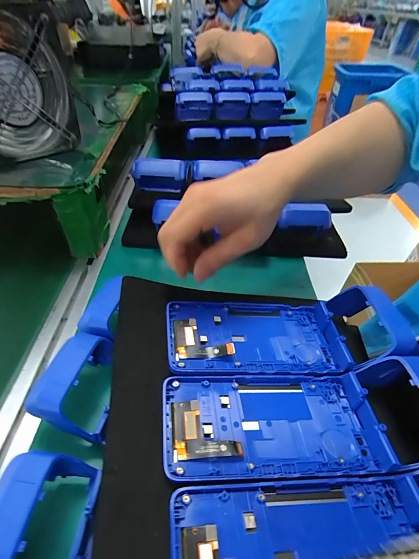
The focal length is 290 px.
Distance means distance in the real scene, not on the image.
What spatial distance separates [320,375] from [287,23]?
3.165ft

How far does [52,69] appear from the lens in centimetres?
40.9

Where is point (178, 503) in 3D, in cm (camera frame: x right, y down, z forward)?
(-2.0, 14.7, 16.9)

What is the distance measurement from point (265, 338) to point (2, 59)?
43.6cm

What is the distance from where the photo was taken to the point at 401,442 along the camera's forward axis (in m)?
0.25

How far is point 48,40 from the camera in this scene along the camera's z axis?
15.59 inches

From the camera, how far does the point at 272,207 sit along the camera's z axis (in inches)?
10.90

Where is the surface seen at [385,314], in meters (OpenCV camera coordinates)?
(0.160, 0.036, 0.282)

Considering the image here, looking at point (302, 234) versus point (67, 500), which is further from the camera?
point (302, 234)

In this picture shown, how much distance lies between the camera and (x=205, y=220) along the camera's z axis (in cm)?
25.6

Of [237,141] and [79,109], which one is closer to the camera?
[79,109]

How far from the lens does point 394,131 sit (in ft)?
1.11

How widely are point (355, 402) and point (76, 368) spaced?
238 millimetres

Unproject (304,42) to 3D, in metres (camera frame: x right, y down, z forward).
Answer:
(0.259, -0.649, 0.976)

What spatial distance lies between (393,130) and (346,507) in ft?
1.14

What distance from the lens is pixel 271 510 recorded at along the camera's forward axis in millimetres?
175

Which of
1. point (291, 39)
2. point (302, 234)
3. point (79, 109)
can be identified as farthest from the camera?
point (291, 39)

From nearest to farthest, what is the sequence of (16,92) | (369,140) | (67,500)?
1. (67,500)
2. (369,140)
3. (16,92)

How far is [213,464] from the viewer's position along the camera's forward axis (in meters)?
0.19

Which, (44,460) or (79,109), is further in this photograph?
(79,109)

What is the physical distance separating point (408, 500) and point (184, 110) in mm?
850

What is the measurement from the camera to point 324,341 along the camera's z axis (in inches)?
11.84

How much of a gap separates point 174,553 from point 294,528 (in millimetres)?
78
